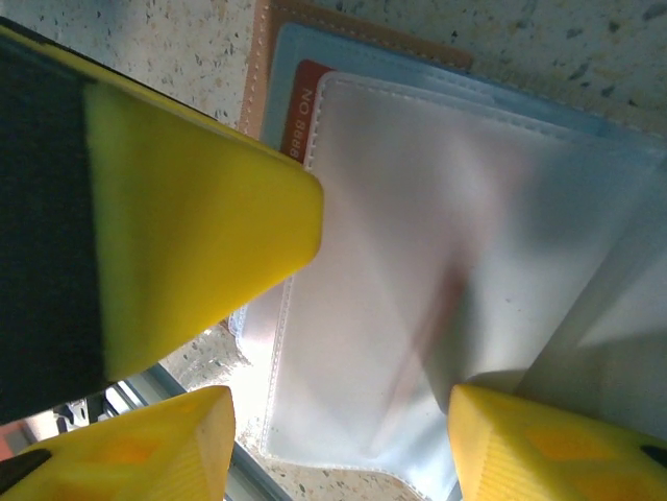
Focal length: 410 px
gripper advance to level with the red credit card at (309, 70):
35 millimetres.
